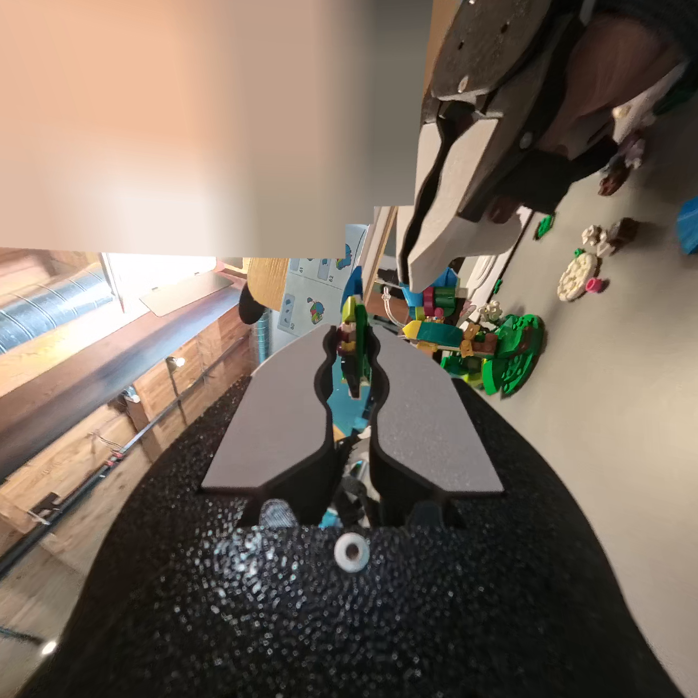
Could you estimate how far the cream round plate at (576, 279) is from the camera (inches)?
Around 6.7 inches.
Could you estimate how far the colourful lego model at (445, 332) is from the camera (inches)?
Around 9.1 inches.
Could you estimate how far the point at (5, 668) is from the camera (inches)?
Around 115.5 inches.
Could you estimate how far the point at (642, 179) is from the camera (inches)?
Around 5.9 inches.
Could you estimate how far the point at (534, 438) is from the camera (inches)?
Around 6.5 inches.
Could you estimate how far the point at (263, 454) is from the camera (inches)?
Around 2.7 inches.
